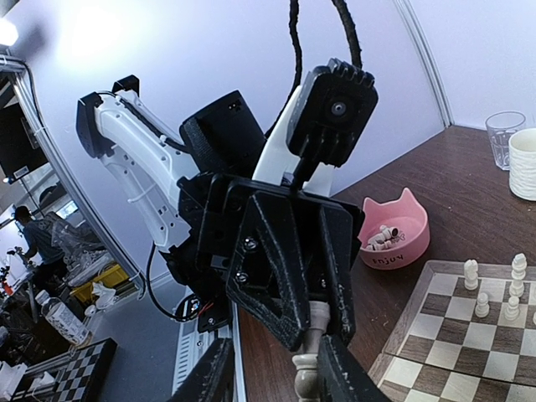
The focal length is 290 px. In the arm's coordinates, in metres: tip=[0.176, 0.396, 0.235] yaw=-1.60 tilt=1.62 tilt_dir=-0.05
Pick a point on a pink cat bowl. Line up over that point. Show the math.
Pink cat bowl: pixel (394, 239)
Spot straight below the gripper: (291, 367)
Error right in the image ≈ 0.112 m
Error up in the image ≈ 0.307 m
Image right, in the arm's axes = (cos(yaw), sin(yaw)) = (cos(-1.60), sin(-1.60)) = (-0.029, -1.000)
Image up, in the arm's axes = (-sin(yaw), cos(yaw)) = (1.000, -0.029)
Move = error right × image right + error up × image up = 0.112 × (-0.029, -1.000) + 0.307 × (1.000, -0.029) = (0.304, -0.121) m
New position = tip + move = (0.176, 0.396) + (0.304, -0.121) = (0.480, 0.275) m
Distance to move = √(0.304² + (-0.121)²) = 0.327 m
Already lined up (within 0.02 m)? 0.327 ≥ 0.02, so no
